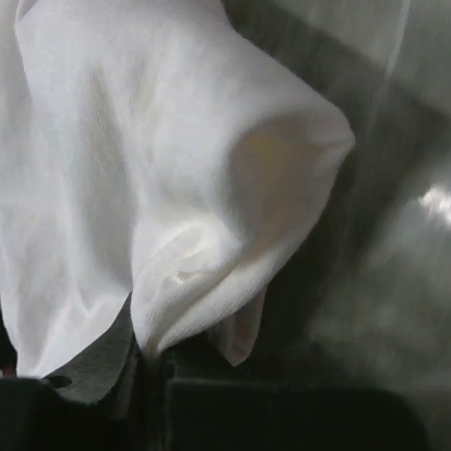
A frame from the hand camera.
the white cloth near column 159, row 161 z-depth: 10.6 centimeters
